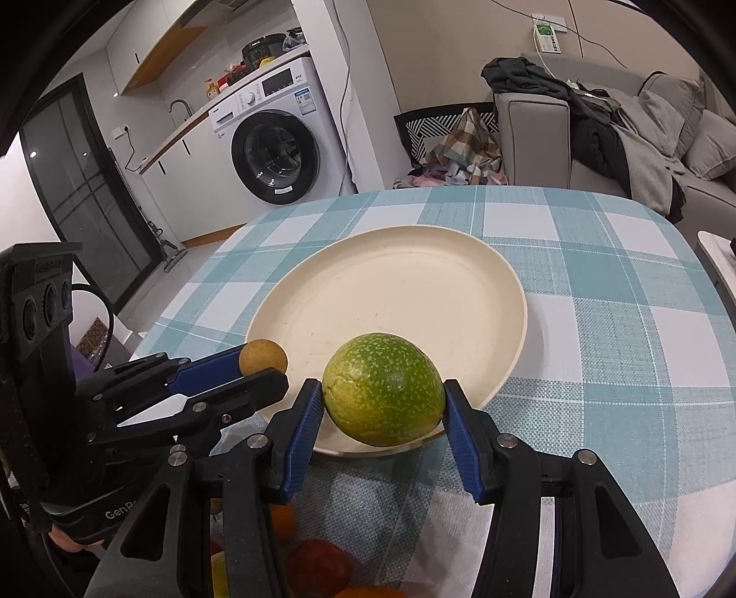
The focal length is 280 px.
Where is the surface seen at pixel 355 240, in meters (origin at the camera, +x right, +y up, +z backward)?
(-0.025, 0.077, -0.272)

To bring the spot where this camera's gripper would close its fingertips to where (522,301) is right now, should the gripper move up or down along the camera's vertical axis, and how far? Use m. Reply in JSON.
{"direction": "up", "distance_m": 0.046}

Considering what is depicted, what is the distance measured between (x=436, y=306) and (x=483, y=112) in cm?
144.2

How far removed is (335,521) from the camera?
12.6 cm

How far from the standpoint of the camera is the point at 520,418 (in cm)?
14.2

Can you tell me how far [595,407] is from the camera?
5.02 inches

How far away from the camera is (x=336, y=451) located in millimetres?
128

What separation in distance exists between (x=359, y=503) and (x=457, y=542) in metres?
0.06

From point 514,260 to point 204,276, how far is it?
443 mm

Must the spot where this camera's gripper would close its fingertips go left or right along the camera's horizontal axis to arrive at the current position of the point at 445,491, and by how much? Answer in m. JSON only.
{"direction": "right", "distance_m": 0.033}

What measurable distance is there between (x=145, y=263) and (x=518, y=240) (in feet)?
9.03

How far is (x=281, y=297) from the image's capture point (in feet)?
0.80

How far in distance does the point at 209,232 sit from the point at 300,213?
1891mm

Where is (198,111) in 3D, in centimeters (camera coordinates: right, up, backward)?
(-103.9, 118.1, -102.4)

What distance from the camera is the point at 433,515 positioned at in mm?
119

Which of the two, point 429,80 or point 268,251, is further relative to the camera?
point 429,80

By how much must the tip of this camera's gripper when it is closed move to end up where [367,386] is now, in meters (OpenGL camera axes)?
(-0.006, 0.013, 0.034)

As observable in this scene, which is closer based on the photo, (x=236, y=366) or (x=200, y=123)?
(x=236, y=366)

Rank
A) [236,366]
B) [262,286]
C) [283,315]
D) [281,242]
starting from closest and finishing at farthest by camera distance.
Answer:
[236,366], [283,315], [262,286], [281,242]

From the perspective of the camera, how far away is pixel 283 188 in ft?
4.11

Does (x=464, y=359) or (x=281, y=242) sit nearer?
(x=464, y=359)

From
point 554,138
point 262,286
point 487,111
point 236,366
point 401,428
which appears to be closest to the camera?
point 401,428

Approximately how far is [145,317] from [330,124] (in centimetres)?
179.2

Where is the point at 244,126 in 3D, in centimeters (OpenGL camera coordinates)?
(-63.4, 88.8, -97.5)

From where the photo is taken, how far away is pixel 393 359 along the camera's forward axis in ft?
0.33

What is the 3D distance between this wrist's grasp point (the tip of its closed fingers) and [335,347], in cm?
8.8

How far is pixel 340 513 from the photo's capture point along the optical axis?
13.0 centimetres
